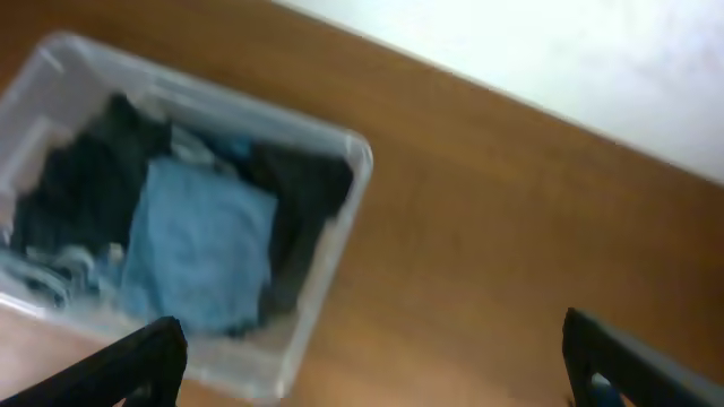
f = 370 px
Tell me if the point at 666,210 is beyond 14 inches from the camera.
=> yes
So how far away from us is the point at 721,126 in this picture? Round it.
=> I'd say 19 inches.
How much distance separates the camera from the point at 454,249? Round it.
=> The depth is 20 inches.
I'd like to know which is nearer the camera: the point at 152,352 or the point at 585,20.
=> The point at 152,352 is closest.
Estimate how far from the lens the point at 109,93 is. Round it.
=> Somewhere near 18 inches.
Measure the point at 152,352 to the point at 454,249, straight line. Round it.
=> That's roughly 19 inches.
